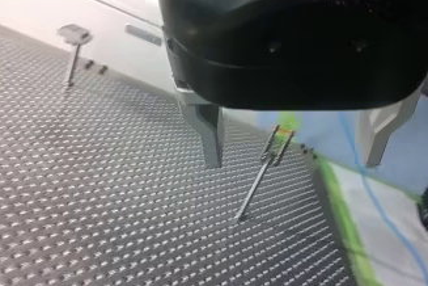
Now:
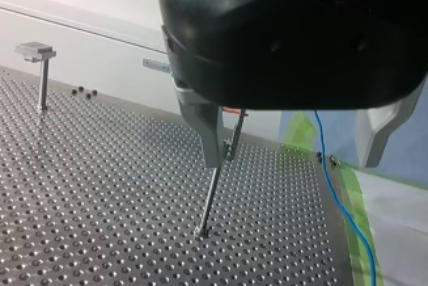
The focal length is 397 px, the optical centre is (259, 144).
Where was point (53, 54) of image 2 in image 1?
[87, 39]
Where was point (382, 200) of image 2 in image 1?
[355, 191]
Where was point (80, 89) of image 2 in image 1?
[91, 63]
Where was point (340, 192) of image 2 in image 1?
[326, 183]
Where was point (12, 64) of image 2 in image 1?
out of view
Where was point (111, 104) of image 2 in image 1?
[124, 82]
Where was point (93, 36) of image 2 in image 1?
out of view
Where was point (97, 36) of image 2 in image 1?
out of view
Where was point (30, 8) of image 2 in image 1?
out of view
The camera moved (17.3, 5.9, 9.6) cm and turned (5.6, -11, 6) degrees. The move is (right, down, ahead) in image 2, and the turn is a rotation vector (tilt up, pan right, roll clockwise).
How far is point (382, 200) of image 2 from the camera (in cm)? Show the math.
Match in image 1: (355, 191)
Lens distortion: small
With the camera's turn undone = (355, 191) rotated by (-5.6, 11, -6) degrees = (450, 220)
Disparity in x = 450 − 382 = 68 px
Pixels from centre = 450 − 259 = 191 px
Depth = (focal length × move right − pixels from centre × move ahead) ÷ disparity = (397 × 17.3 − 191 × 9.6) ÷ 68 = (6868.1 − 1833.6) ÷ 68 = 5034.5 ÷ 68 = 74.0 cm
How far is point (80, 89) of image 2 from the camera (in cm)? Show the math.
Match in image 1: (91, 63)
Lens distortion: small
With the camera's turn undone = (91, 63) rotated by (-5.6, 11, -6) degrees = (172, 119)
Disparity in x = 172 − 80 = 92 px
Pixels from centre = 172 − 259 = -87 px
Depth = (focal length × move right − pixels from centre × move ahead) ÷ disparity = (397 × 17.3 − (-87) × 9.6) ÷ 92 = (6868.1 − (-835.2)) ÷ 92 = 7703.3 ÷ 92 = 83.7 cm
